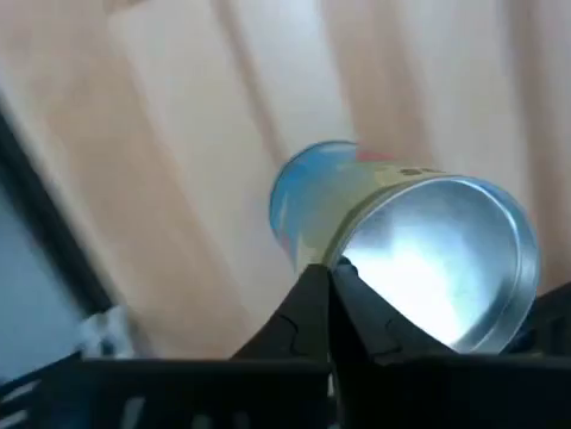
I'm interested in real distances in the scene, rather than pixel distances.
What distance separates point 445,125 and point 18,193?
7.42 inches

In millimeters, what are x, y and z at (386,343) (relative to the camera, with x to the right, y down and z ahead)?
(16, 21, 62)

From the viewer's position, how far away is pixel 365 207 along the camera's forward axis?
0.108 m

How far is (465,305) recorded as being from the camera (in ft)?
0.428

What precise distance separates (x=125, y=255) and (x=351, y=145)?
11.2 centimetres

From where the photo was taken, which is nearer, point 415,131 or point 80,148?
point 80,148

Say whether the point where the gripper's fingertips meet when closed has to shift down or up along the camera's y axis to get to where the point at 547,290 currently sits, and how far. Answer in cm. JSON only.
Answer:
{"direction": "down", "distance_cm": 2.3}

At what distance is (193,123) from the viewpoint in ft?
0.526

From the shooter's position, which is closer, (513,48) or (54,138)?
(54,138)

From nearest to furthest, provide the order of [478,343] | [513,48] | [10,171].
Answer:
[478,343], [10,171], [513,48]

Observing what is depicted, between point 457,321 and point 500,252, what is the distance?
0.089 feet

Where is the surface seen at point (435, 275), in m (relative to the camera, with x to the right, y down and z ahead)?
(0.051, 0.021, 0.131)

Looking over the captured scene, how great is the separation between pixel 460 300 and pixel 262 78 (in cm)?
11.5

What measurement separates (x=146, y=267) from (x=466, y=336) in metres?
0.131

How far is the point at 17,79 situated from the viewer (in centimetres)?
14.6

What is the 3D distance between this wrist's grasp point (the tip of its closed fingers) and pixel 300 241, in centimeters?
2.4

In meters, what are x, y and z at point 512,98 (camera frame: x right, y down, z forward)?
(0.107, -0.055, 0.182)

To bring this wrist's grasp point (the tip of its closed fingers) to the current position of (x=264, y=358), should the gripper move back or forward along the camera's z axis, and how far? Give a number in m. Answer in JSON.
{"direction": "back", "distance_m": 0.052}

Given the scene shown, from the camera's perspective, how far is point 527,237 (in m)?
0.126

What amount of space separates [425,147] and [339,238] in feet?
0.323

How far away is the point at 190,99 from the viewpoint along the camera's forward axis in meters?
0.158

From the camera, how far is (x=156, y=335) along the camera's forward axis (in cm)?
17.9

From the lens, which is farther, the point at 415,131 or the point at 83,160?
the point at 415,131

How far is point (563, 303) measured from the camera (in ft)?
0.703

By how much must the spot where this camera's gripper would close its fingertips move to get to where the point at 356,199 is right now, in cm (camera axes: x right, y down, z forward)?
(1.1, -2.4, 0.7)

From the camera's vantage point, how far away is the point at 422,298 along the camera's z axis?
0.431 feet

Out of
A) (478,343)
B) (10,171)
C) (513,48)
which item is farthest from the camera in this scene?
(513,48)
